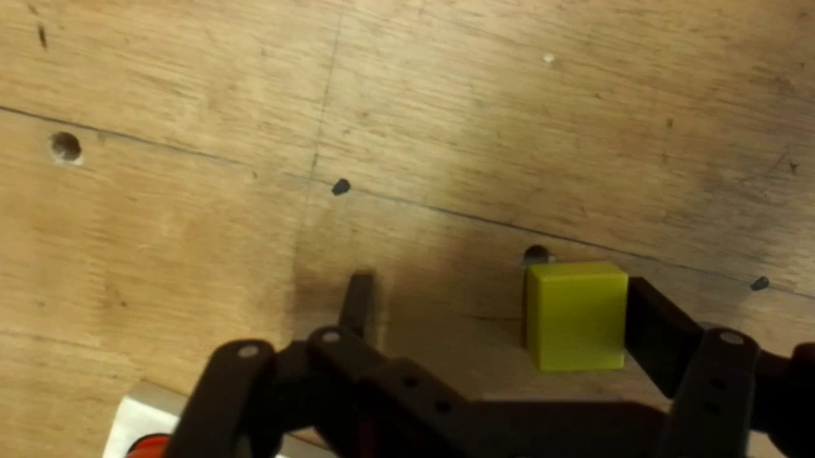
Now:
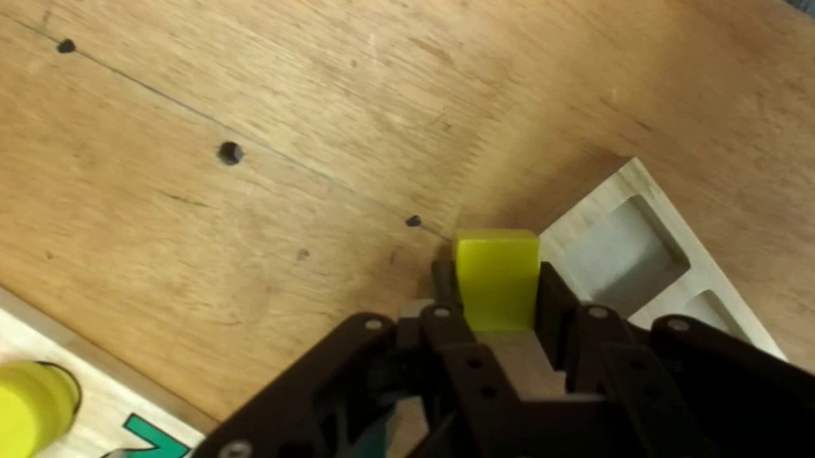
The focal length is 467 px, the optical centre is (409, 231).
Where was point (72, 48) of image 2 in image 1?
[348, 187]
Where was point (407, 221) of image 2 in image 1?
[753, 285]
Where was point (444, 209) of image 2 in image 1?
[797, 262]
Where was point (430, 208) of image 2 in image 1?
[777, 264]
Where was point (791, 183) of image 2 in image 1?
out of view
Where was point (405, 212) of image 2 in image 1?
[747, 276]
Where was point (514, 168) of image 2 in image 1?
out of view
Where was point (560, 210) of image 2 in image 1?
out of view
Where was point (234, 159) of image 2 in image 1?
[542, 263]
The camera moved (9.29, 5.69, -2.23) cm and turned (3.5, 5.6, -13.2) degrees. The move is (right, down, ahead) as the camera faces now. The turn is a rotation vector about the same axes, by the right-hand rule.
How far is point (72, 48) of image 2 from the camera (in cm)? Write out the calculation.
Same point in image 1: (348, 187)
Lens distortion: small
Corrected for the turn = (348, 187) rotated by (-3.5, -5.6, 13.2) degrees = (310, 197)
Parallax in x = 310 − 72 = 238 px
Pixels from centre = 310 − 409 = -99 px
Depth = (focal length × move right − pixels from centre × move ahead) ÷ parallax = (467 × 9.29 − (-99) × (-2.23)) ÷ 238 = (4338.43 − 220.77) ÷ 238 = 4117.66 ÷ 238 = 17.3 cm
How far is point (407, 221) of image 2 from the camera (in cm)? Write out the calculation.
Same point in image 1: (753, 285)
Lens distortion: small
Corrected for the turn = (753, 285) rotated by (-3.5, -5.6, 13.2) degrees = (668, 378)
Parallax in x = 668 − 407 = 261 px
Pixels from centre = 668 − 409 = 259 px
Depth = (focal length × move right − pixels from centre × move ahead) ÷ parallax = (467 × 9.29 − 259 × (-2.23)) ÷ 261 = (4338.43 − (-577.57)) ÷ 261 = 4916 ÷ 261 = 18.8 cm
